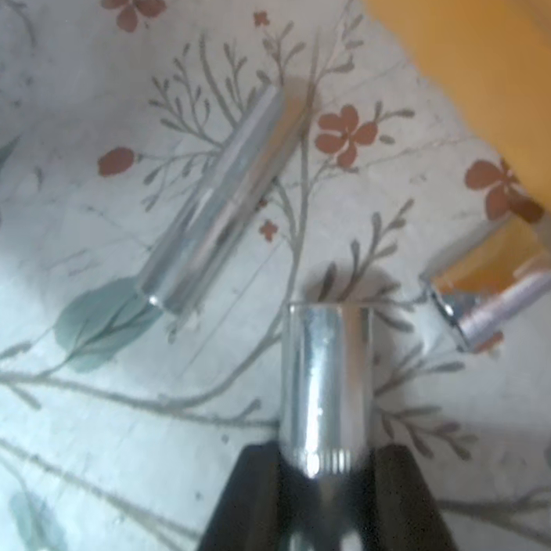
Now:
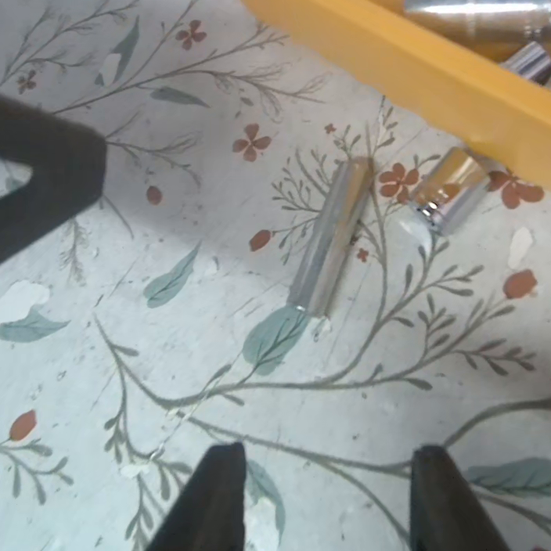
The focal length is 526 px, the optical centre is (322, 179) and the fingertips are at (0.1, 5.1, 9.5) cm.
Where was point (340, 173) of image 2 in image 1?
[264, 97]
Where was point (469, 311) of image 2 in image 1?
[402, 355]
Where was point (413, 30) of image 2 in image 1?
out of view
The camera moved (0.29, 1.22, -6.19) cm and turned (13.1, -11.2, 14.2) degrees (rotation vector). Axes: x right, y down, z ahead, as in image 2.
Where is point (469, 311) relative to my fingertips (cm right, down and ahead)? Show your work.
Match in image 1: (402, 355)
Lens distortion: small
With the camera's turn undone = (402, 355) rotated by (-13.1, 11.2, -14.2) degrees = (593, 473)
Shift in y = 473 − 311 = 162 px
Pixels from centre = 473 − 179 = 294 px
Depth = (focal length × move down − pixels from centre × move ahead) ÷ shift = (526 × 1.22 − 294 × (-6.19)) ÷ 162 = (641.72 − (-1819.86)) ÷ 162 = 2461.58 ÷ 162 = 15.2 cm
Right of the camera ≈ 4.3 cm
Down from the camera ≈ 3.6 cm
From the fingertips = (right, down, depth) − fingertips = (4.3, 3.6, 15.2) − (0.1, 5.1, 9.5) = (4.2, -1.5, 5.7) cm
Between the fingers? no
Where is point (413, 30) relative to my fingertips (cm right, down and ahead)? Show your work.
Match in image 1: out of view, so can't triangulate
Depth ≈ 11.2 cm
Right of the camera ≈ 1.9 cm
Down from the camera ≈ -2.9 cm
From the fingertips = (right, down, depth) − fingertips = (1.9, -2.9, 11.2) − (0.1, 5.1, 9.5) = (1.8, -8.0, 1.7) cm
Between the fingers? no
